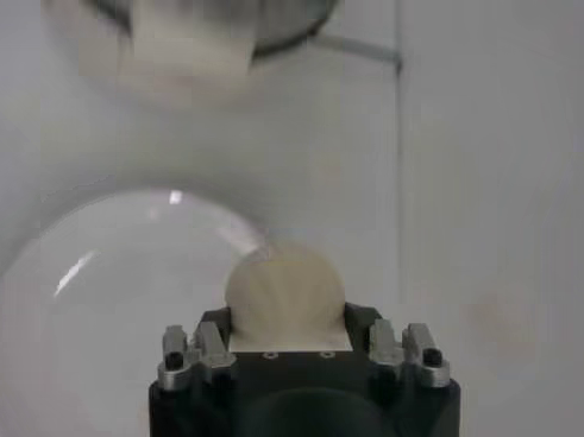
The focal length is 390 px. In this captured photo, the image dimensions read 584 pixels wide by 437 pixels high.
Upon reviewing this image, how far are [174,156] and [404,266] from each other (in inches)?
13.93

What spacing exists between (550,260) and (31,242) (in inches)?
19.92

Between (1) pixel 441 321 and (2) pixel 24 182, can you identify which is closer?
(2) pixel 24 182

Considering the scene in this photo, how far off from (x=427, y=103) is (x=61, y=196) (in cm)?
47.6

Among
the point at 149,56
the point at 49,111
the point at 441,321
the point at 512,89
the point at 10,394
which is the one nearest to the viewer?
the point at 149,56

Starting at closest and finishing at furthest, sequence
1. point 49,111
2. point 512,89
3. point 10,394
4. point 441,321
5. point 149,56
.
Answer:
1. point 149,56
2. point 10,394
3. point 49,111
4. point 512,89
5. point 441,321

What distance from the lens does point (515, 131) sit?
1.447 ft

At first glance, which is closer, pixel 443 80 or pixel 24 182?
pixel 24 182

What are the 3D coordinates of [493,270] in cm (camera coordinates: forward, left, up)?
(45.0, -22.6, -5.9)

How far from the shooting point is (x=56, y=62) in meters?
0.40

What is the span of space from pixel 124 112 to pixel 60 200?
11.7cm

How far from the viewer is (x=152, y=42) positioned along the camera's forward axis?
249 mm

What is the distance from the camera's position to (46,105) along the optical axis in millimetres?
390

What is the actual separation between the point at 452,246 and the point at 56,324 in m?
0.46

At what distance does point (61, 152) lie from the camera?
392 millimetres

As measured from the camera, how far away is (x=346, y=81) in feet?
1.82

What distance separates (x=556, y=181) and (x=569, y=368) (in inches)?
7.09

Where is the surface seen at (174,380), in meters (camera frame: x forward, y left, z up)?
(0.139, 0.043, -0.059)

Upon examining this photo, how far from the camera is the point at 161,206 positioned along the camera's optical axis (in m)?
0.41

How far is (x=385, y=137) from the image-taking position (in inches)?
22.69

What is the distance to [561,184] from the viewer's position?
396 millimetres

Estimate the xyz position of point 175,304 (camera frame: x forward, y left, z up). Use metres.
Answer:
(0.427, 0.130, -0.096)

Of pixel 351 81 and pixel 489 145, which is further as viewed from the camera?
pixel 351 81
